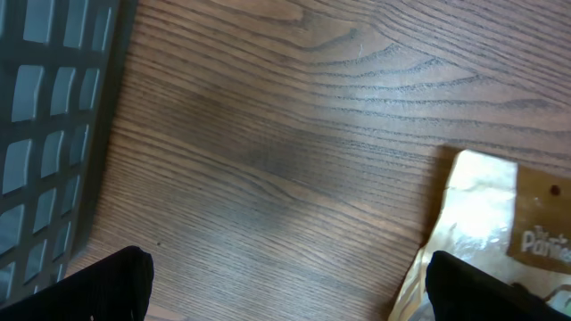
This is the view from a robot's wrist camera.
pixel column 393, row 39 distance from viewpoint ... 207 millimeters
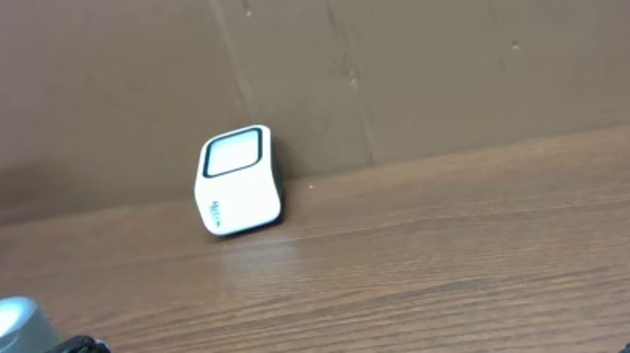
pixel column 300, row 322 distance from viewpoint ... 412 millimeters
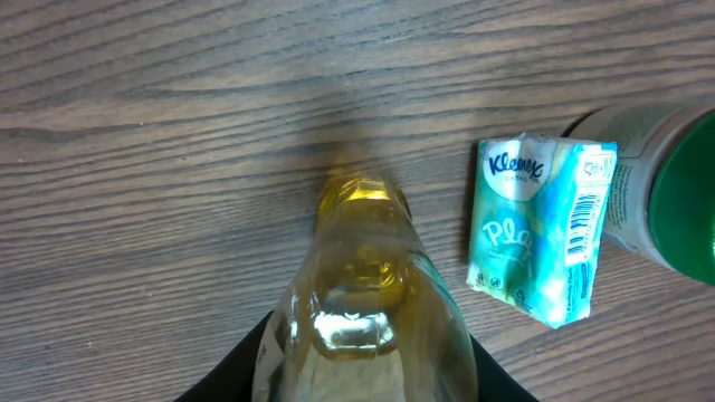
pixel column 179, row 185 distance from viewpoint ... 174 millimeters
